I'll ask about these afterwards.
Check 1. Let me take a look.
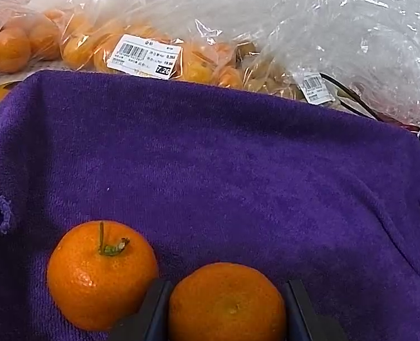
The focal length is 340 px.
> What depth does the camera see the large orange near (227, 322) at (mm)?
Maybe 91 mm.
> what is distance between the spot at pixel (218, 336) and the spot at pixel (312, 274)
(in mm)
My estimate is 97 mm.
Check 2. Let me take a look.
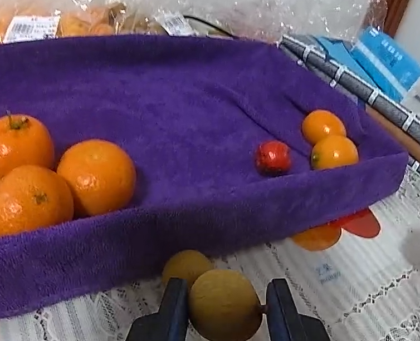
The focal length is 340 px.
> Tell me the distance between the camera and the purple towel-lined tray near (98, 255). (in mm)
Roughly 127 mm.
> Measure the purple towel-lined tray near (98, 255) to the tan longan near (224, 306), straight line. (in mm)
Close to 54 mm.
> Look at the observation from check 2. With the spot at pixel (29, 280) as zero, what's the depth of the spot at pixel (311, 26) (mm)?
Just about 397 mm.
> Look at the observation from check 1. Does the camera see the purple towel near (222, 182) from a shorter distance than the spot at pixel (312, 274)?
Nope
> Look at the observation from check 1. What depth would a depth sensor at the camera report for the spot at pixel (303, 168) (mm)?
Maybe 247 mm.
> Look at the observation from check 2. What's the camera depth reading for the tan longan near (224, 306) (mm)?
It's about 106 mm away.
